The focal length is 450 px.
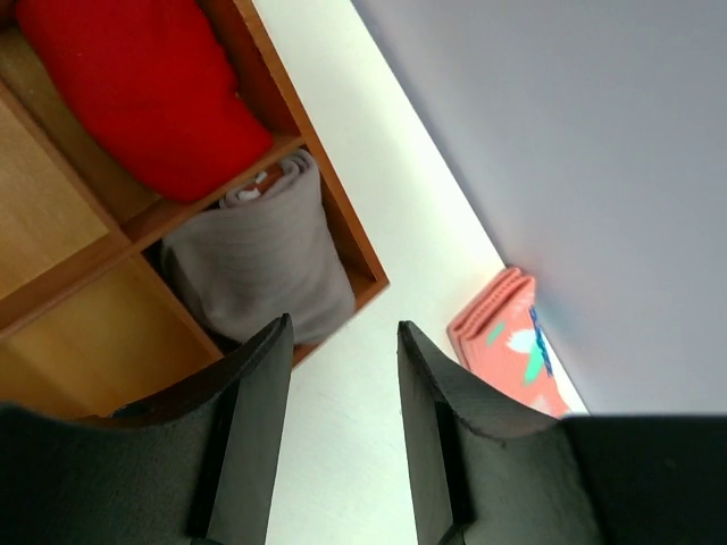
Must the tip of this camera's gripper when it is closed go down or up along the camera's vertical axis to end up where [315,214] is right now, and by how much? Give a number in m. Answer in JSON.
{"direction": "up", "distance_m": 0.044}

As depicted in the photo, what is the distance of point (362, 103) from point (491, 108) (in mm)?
73

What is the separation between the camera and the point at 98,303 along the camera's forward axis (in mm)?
198

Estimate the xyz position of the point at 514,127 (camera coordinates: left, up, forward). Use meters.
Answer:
(-0.085, 0.083, 0.248)

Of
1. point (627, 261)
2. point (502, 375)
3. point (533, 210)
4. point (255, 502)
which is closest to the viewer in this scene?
point (255, 502)

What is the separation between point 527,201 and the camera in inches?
11.43

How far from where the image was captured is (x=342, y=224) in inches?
8.56

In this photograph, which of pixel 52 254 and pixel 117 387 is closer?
pixel 52 254

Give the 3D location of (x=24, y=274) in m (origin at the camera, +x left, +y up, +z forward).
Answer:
(0.140, 0.001, 0.182)

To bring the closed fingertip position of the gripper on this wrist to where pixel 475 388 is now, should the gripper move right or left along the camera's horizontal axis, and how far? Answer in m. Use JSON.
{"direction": "right", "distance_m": 0.029}

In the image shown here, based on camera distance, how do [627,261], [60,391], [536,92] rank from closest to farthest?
[60,391] → [536,92] → [627,261]

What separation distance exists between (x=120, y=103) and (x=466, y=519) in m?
0.170

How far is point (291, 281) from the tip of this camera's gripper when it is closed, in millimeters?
53

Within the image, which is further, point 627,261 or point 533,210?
point 533,210

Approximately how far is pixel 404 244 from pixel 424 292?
0.042 m

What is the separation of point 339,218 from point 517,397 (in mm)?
269

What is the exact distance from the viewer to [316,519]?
0.310 m

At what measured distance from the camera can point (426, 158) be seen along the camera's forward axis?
0.296m

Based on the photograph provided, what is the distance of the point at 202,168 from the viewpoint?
0.576ft

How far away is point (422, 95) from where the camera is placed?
276mm

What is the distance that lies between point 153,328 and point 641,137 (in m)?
0.244

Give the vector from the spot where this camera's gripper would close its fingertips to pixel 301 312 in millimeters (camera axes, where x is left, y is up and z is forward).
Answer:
(21, 1, 53)

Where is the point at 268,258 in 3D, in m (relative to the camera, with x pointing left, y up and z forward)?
(0.039, 0.007, 0.184)

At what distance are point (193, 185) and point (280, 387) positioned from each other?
9.4 centimetres

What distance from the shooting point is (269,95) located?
0.623ft

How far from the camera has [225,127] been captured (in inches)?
7.05
